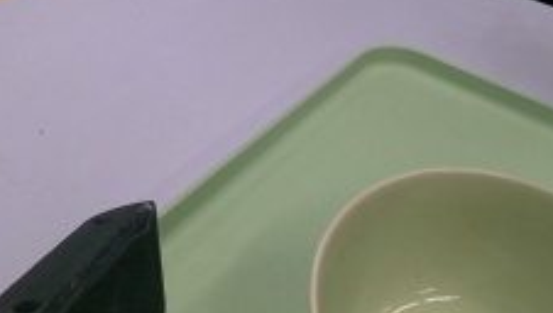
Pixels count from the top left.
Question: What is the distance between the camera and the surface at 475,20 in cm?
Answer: 44.0 centimetres

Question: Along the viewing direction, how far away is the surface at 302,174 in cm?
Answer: 27.7 centimetres

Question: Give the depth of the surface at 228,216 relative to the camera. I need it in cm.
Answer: 25.0 centimetres

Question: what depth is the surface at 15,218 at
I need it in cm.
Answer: 24.2 centimetres

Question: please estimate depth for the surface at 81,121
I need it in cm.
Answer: 29.6 centimetres

